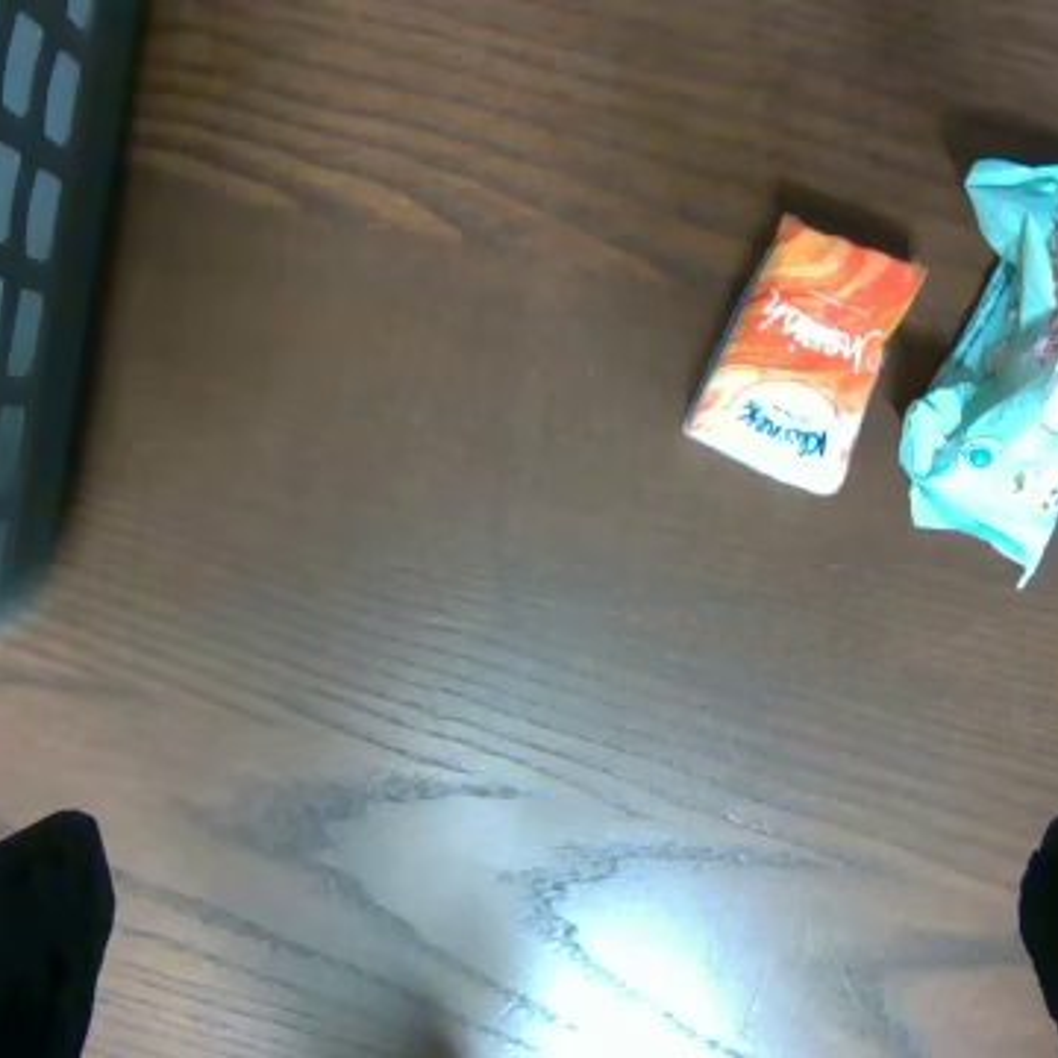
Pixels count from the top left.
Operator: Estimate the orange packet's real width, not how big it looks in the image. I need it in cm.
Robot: 4.7
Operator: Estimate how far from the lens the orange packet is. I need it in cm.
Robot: 28.8
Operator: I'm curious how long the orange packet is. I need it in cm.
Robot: 7.3
